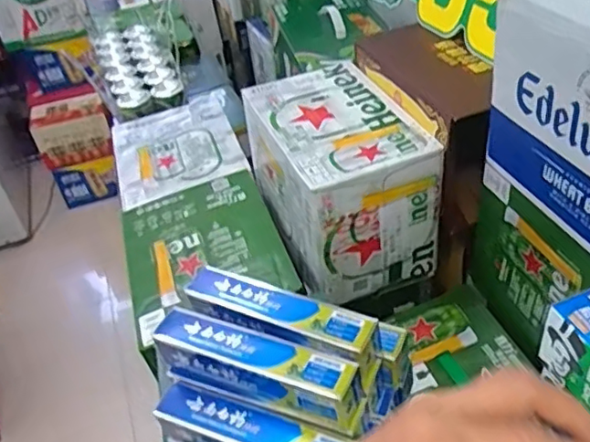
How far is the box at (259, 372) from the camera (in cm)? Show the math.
Edge pixels: (154, 329), (364, 404)
True size ~ 18.6 cm
Apparent size = sqrt((364 - 154)**2 + (404 - 329)**2) = 223 px
Focal length ~ 590 px
Depth = focal length * true size / apparent size = 590 * 18.6 / 223 = 49.2 cm
